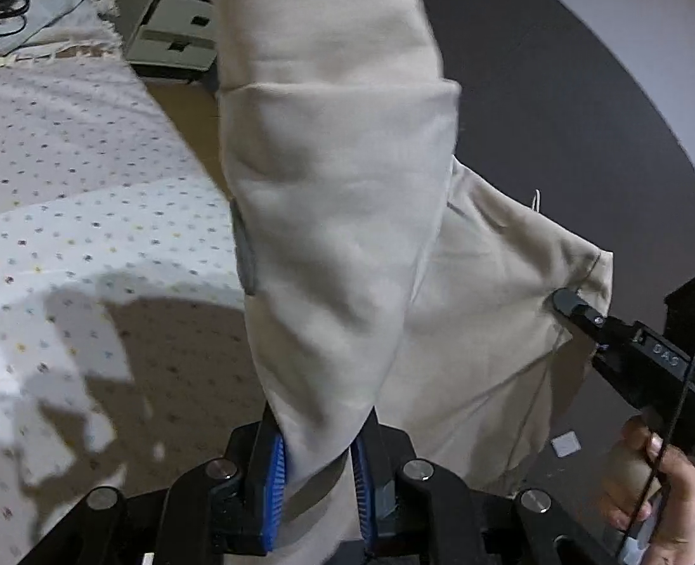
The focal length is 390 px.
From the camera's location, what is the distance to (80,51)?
1.372 feet

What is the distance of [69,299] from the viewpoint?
0.902ft

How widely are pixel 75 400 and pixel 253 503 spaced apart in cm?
25.7

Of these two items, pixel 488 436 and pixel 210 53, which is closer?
pixel 488 436

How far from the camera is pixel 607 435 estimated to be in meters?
1.014

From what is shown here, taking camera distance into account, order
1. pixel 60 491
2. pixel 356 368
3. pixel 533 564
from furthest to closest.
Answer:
pixel 60 491 > pixel 356 368 > pixel 533 564

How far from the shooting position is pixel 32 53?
34.2 cm

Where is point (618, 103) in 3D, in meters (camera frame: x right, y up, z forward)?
(0.772, 0.506, 0.818)

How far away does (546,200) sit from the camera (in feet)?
3.192

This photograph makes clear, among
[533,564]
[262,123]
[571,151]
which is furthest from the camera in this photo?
[571,151]

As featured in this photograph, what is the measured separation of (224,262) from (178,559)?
1.332ft

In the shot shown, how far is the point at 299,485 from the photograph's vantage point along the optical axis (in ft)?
0.323

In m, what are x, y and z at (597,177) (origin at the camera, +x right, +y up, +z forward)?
(0.703, 0.294, 0.902)

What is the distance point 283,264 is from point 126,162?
1.420 ft

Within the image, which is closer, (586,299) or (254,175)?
(254,175)

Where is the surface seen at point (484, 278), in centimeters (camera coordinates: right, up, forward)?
(7.5, 0.3, 20.5)

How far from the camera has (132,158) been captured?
0.419 m

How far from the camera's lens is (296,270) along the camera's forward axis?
8.8 centimetres

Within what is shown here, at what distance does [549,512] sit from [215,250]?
426 millimetres

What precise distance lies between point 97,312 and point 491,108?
1052 mm

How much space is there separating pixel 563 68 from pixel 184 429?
1.180 metres

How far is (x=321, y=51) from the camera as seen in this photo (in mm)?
72
